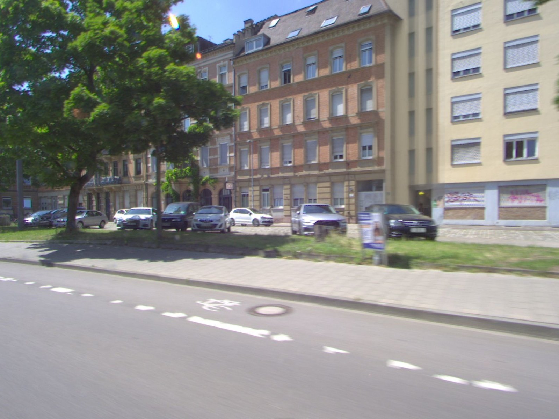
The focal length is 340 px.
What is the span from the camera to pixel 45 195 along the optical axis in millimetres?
52834

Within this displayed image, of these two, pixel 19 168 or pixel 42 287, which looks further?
pixel 19 168

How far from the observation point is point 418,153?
23.9 meters

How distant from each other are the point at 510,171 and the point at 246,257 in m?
19.0

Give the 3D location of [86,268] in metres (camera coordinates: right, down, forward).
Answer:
(-5.66, 1.66, 10.07)

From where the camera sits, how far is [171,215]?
19.5m

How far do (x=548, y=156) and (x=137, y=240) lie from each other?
22767mm

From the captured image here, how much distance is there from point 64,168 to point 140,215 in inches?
182

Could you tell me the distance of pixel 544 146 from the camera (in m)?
20.1

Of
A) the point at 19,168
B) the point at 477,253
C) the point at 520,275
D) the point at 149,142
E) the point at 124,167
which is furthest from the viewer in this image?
the point at 124,167

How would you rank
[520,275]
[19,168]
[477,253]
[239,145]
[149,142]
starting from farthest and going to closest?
1. [239,145]
2. [19,168]
3. [149,142]
4. [477,253]
5. [520,275]

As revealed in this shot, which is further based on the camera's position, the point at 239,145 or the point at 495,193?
the point at 239,145

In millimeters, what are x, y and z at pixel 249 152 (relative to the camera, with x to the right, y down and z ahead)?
(-2727, -5043, 31727)

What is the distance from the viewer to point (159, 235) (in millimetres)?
14307

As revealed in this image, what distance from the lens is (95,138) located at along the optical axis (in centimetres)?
1570

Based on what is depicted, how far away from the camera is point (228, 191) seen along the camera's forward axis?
110 ft

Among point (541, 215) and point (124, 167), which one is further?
point (124, 167)

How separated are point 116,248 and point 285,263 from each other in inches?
306

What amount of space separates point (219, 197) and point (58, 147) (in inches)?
765

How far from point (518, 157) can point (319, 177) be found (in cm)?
1472

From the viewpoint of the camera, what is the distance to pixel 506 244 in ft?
38.4

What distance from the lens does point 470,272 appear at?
7.11 meters

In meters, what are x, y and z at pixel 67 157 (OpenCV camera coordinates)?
(-11.48, -2.72, 18.80)
